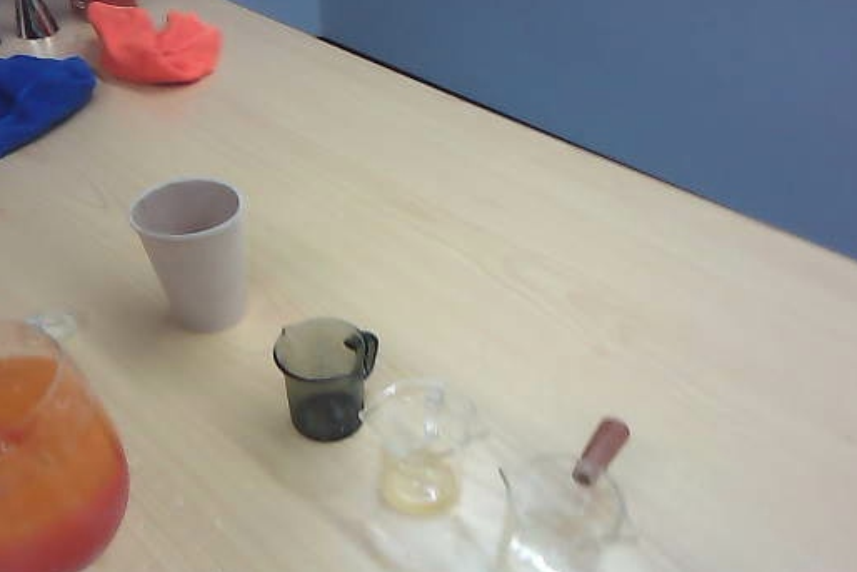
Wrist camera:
> The cup at pixel (205, 291) or the orange cloth, farther from camera? Tell me briefly.
The orange cloth is more distant.
> What would a ruler say the cup at pixel (205, 291) is, lengthwise? Tell me briefly.
My estimate is 4 inches.
> Does the cup at pixel (205, 291) have a width larger than 2 inches? Reply YES or NO.
YES.
